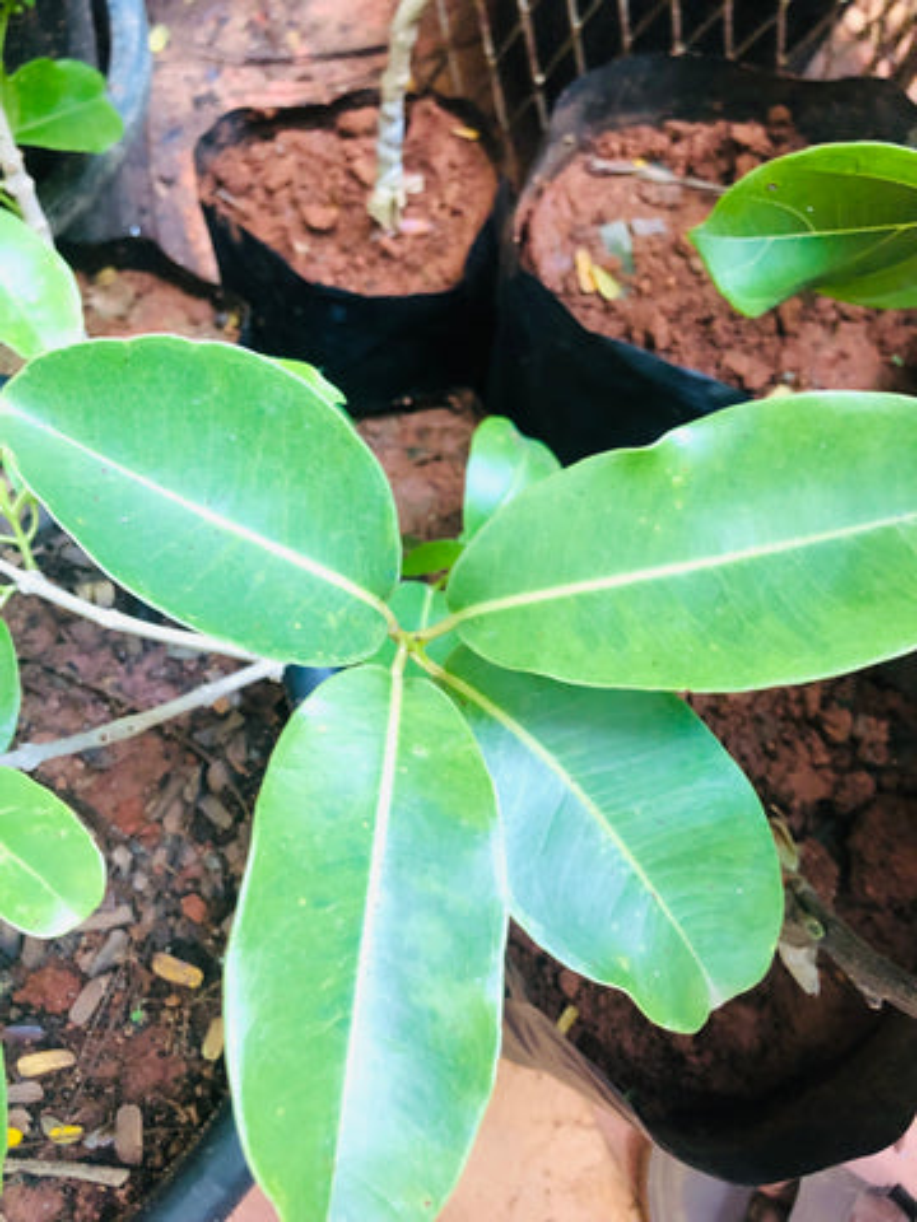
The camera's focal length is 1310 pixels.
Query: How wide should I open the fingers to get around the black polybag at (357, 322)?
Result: About 0.142 meters
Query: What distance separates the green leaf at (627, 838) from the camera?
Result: About 0.361 meters
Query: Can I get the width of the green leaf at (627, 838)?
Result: About 0.072 meters
